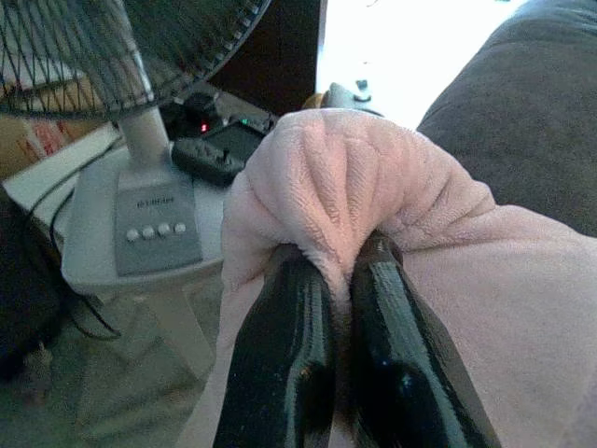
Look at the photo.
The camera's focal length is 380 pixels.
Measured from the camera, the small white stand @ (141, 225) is 471 millimetres away.
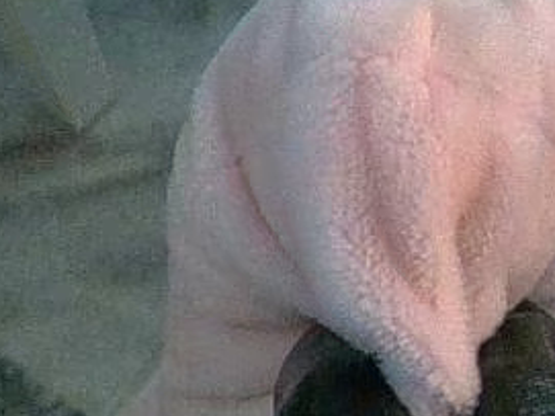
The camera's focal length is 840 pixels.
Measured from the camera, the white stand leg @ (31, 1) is 590 millimetres away.
